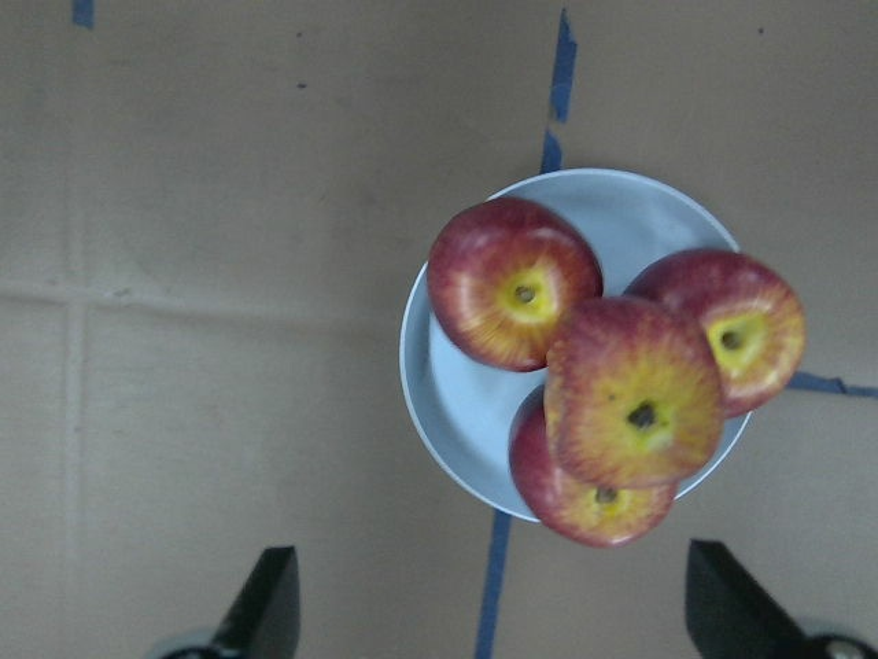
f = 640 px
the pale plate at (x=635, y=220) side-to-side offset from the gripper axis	right: 8.6 cm
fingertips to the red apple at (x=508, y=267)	right: 1.5 cm; up: 7.2 cm; forward: 10.9 cm
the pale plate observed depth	32.4 cm
